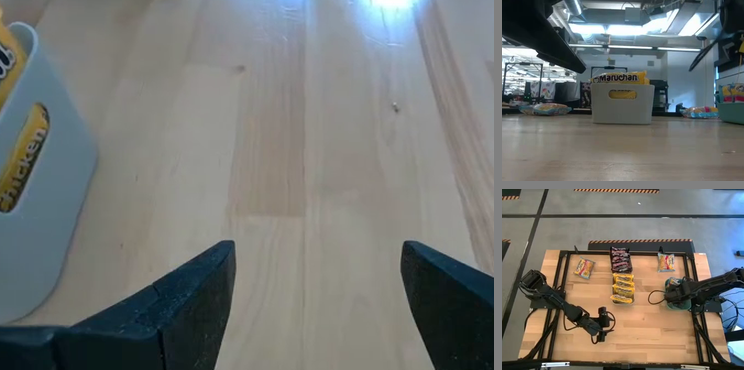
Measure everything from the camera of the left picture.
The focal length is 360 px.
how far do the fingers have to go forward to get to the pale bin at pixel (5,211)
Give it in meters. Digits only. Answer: 0.043
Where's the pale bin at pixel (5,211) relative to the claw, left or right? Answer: left
